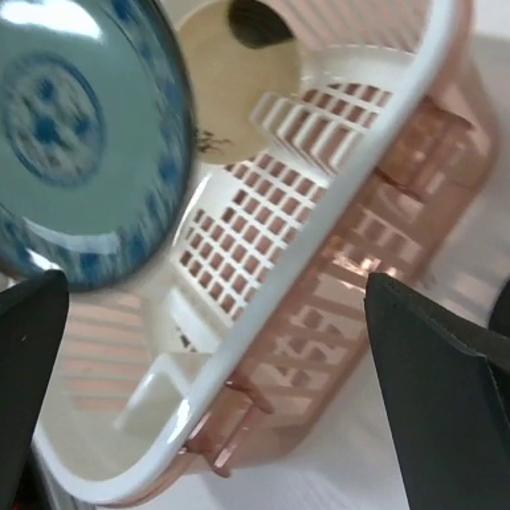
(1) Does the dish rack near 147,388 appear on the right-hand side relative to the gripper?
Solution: No.
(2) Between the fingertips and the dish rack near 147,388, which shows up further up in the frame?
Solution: The fingertips.
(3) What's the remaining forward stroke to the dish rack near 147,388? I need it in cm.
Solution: Roughly 6.7cm.
